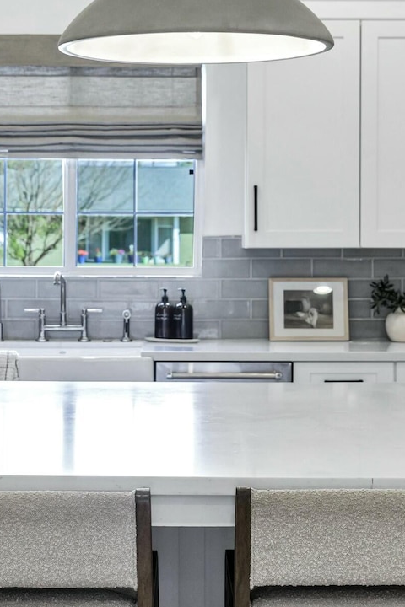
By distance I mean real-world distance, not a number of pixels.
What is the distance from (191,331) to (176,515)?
2626mm

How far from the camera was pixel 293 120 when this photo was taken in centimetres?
413

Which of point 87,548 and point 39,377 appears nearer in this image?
point 87,548

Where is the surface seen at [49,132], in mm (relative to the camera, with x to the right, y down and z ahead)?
(-800, -892, 4513)

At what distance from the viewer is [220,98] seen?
179 inches

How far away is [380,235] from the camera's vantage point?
4185mm

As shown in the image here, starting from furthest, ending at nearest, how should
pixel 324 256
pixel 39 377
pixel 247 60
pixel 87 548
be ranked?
pixel 324 256
pixel 39 377
pixel 247 60
pixel 87 548

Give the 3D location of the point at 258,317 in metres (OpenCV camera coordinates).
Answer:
(0.30, 0.07, 4.62)

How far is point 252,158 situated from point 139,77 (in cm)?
83

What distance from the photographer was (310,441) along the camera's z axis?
82.8 inches

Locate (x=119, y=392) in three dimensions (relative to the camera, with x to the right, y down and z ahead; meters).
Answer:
(-0.26, 0.28, 2.77)

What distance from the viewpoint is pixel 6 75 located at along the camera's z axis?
4.49 meters

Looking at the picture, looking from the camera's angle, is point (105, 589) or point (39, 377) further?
point (39, 377)

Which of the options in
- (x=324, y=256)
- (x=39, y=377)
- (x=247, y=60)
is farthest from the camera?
(x=324, y=256)

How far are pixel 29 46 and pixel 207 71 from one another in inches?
36.8

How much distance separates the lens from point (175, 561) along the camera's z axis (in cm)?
228

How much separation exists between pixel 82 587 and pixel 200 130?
315 cm

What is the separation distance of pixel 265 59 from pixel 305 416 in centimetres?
99

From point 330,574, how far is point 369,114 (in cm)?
284

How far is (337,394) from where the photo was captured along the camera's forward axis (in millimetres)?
2761

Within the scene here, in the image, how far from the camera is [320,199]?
416 centimetres

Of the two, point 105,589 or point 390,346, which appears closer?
point 105,589

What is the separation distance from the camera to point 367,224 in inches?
165
